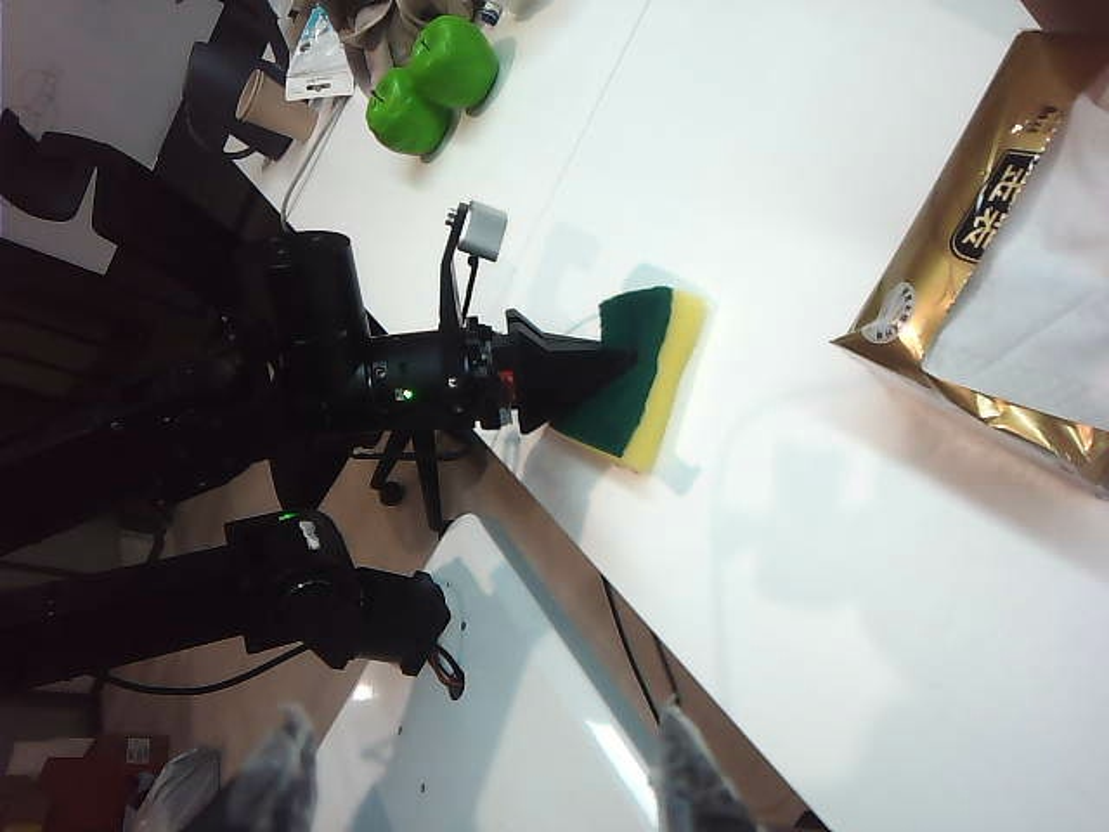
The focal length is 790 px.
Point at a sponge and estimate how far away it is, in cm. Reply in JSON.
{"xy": [655, 321], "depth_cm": 46.9}
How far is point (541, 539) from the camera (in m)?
1.769
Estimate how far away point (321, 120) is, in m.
1.206
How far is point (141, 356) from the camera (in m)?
3.788
